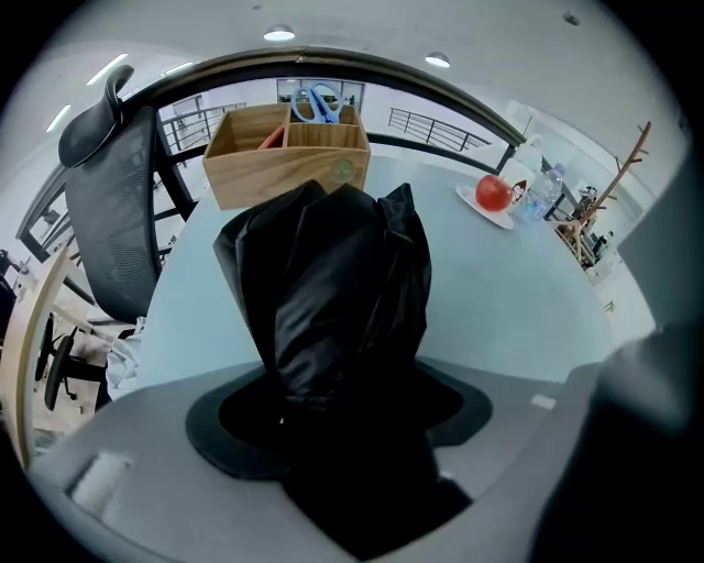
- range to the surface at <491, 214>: 27.3 centimetres
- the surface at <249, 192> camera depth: 17.3 centimetres
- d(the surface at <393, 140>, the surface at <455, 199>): 34.4 centimetres
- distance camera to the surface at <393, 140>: 44.6 centimetres
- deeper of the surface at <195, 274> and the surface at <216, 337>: The surface at <195, 274>
